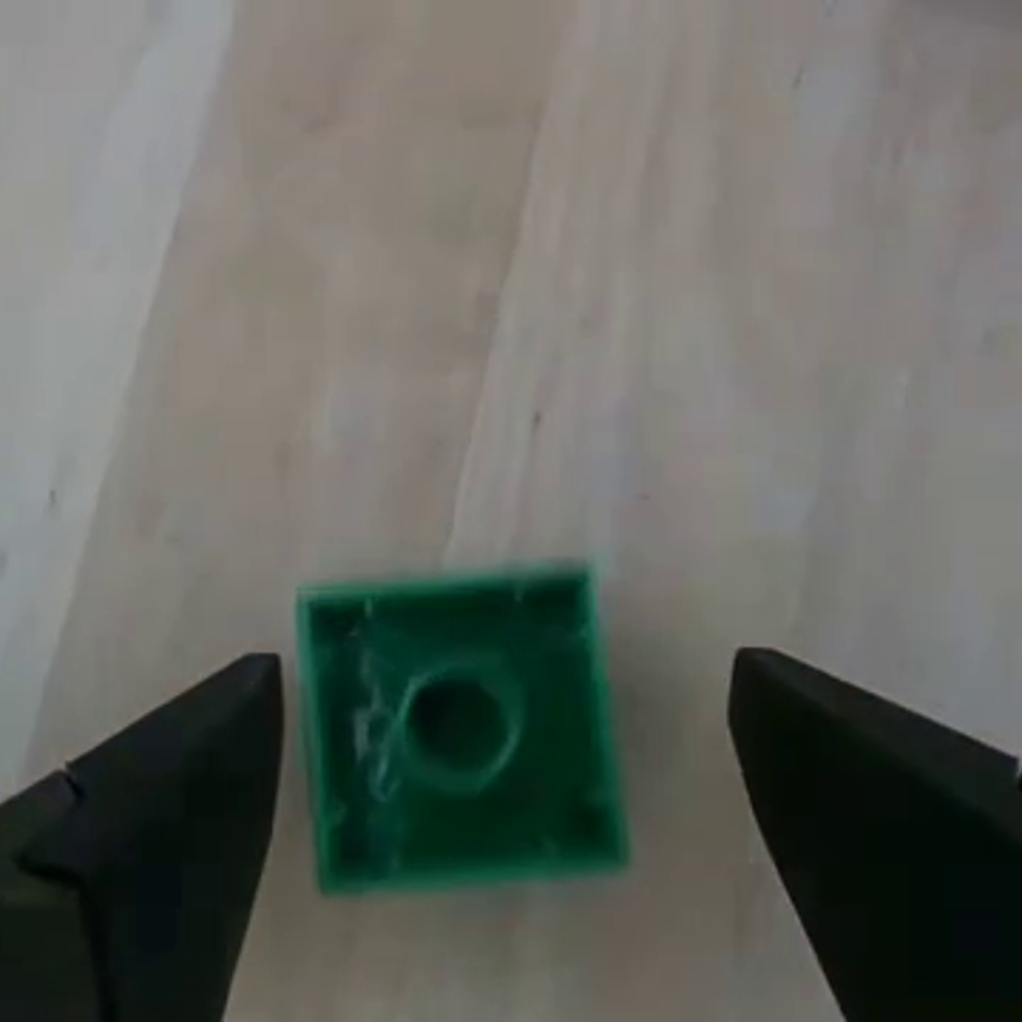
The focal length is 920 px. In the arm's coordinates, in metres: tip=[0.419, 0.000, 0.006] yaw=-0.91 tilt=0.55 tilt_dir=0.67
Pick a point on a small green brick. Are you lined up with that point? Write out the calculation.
Small green brick: at (458, 728)
Where the gripper would land: (501, 680)
Offset right in the image ≈ -0.006 m
Offset up in the image ≈ -0.006 m
Image right, in the arm's axes = (cos(yaw), sin(yaw)) = (cos(-0.91), sin(-0.91)) = (0.614, -0.790)
Image up, in the arm's axes = (-sin(yaw), cos(yaw)) = (0.790, 0.614)
Move = offset right × image right + offset up × image up = -0.006 × (0.614, -0.790) + (-0.006) × (0.790, 0.614) = (-0.008, 0.001) m
New position = tip + move = (0.419, 0.000) + (-0.008, 0.001) = (0.411, 0.001) m
Length of the move = √((-0.008)² + 0.001²) = 0.008 m
Lined up (within 0.02 m)? 0.008 < 0.02, so yes
